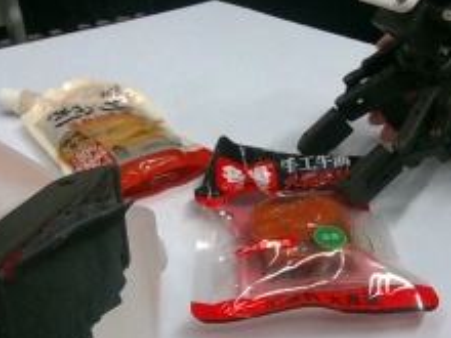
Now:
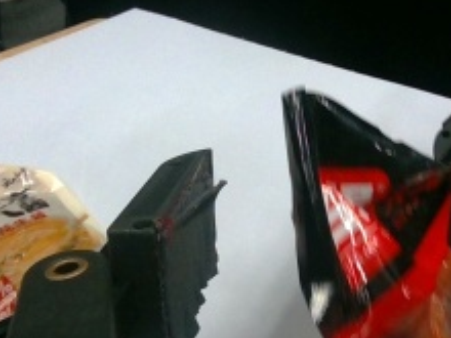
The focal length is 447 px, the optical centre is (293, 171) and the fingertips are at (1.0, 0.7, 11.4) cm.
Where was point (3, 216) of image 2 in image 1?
[98, 110]
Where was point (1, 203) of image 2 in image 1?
[97, 105]
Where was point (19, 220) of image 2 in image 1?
[111, 112]
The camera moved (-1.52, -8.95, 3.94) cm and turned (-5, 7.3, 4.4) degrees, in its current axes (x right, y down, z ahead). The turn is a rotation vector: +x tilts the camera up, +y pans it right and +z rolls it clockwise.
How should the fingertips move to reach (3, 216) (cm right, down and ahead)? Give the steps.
In image 1: (98, 110)
Lens distortion: small
With the camera's turn undone = (98, 110) rotated by (5, -7.3, -4.4) degrees = (16, 83)
Parallax in y = 83 - 216 = -133 px
Pixels from centre = 83 - 171 = -88 px
Depth = (focal length · move down - pixels from centre · move ahead) / parallax = (447 · (-8.95) - (-88) · 3.94) / (-133) = (-4000.65 - (-346.72)) / (-133) = -3653.93 / (-133) = 27.5 cm
Right of the camera ≈ -18.1 cm
Down from the camera ≈ 2.8 cm
Offset = (right, down, depth) - fingertips = (-18.1, 2.8, 27.5) - (1.0, 0.7, 11.4) = (-19.1, 2.1, 16.1) cm
If I closed now, would that point be between the fingertips? no
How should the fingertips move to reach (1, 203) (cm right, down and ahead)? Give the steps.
In image 1: (97, 105)
Lens distortion: small
With the camera's turn undone = (97, 105) rotated by (5, -7.3, -4.4) degrees = (14, 77)
Parallax in y = 77 - 203 = -126 px
Pixels from centre = 77 - 171 = -94 px
Depth = (focal length · move down - pixels from centre · move ahead) / parallax = (447 · (-8.95) - (-94) · 3.94) / (-126) = (-4000.65 - (-370.36)) / (-126) = -3630.29 / (-126) = 28.8 cm
Right of the camera ≈ -19.0 cm
Down from the camera ≈ 2.1 cm
Offset = (right, down, depth) - fingertips = (-19.0, 2.1, 28.8) - (1.0, 0.7, 11.4) = (-20.0, 1.4, 17.4) cm
If I closed now, would that point be between the fingertips? no
